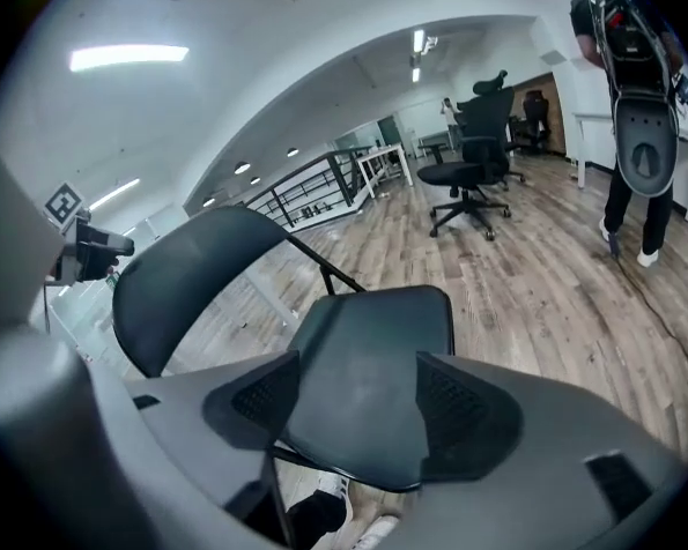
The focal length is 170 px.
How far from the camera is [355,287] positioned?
0.499 meters

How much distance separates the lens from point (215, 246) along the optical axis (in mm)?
336

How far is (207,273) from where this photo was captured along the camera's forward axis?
323 millimetres

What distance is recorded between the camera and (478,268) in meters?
0.809

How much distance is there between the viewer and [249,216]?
40.1 cm

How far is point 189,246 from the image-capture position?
0.300m

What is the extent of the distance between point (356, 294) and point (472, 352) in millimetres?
513

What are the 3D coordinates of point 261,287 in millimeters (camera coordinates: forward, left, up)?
(801, 397, -60)

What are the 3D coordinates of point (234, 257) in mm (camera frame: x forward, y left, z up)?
(364, 253, 39)

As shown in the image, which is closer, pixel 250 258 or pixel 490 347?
pixel 250 258

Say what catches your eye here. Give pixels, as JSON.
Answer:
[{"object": "seat", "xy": [375, 357]}]

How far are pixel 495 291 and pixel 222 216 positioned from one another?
3.522 feet

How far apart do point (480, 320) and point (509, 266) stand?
15.70 inches

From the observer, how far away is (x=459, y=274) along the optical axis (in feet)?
2.785

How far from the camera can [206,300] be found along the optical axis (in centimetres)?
33.4

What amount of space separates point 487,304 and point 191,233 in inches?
41.70
